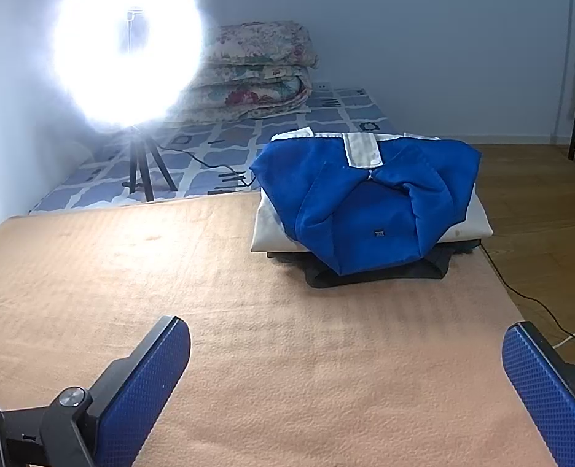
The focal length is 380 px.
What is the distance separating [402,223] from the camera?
491 mm

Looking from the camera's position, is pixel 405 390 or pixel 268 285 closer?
pixel 405 390

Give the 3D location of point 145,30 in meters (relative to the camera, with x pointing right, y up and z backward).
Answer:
(-0.299, 0.395, -0.654)

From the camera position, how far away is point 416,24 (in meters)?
1.405

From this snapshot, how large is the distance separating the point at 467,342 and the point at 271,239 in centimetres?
29.0

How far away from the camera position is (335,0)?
1364mm

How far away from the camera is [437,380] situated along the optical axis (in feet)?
1.178

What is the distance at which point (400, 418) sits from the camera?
329mm

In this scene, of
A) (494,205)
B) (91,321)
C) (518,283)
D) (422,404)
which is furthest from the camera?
(494,205)

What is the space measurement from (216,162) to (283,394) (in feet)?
2.311

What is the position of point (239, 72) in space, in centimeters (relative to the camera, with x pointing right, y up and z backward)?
(-17.0, 52.4, -117.3)

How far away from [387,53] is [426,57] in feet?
0.607

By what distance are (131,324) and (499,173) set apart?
4.567 feet

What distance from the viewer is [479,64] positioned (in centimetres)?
148.1

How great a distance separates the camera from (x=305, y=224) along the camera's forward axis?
485 millimetres

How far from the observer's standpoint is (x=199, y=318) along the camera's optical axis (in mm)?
473

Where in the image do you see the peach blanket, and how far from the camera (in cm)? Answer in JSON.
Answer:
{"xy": [249, 364], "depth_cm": 40.5}

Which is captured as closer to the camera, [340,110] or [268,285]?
[268,285]
